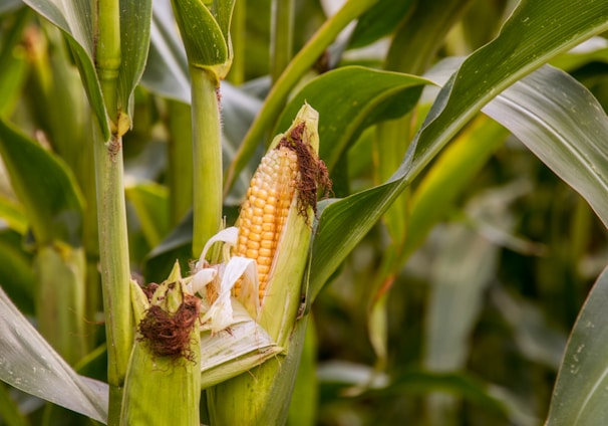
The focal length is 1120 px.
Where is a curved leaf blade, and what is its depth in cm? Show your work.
Position in the image: (352, 104)
Opposite edges: (274, 133), (428, 80)
Apparent size = sqrt((428 - 274)**2 + (133 - 80)**2) = 163 px
Real size ~ 16.0 cm
Depth = focal length * real size / apparent size = 1120 * 16.0 / 163 = 109.9 cm
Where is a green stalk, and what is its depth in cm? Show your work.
Position in the image: (206, 157)
Opposite edges: (200, 253), (206, 70)
Apparent size = sqrt((206 - 200)**2 + (253 - 70)**2) = 183 px
Real size ~ 14.7 cm
Depth = focal length * real size / apparent size = 1120 * 14.7 / 183 = 90.0 cm
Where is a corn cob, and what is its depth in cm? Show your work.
Position in the image: (267, 210)
Opposite edges: (237, 294), (283, 146)
Apparent size = sqrt((283 - 237)**2 + (294 - 146)**2) = 155 px
Real size ~ 12.6 cm
Depth = focal length * real size / apparent size = 1120 * 12.6 / 155 = 91.0 cm
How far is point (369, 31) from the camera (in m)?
1.31
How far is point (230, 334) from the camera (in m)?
0.88
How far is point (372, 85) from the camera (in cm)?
106.3
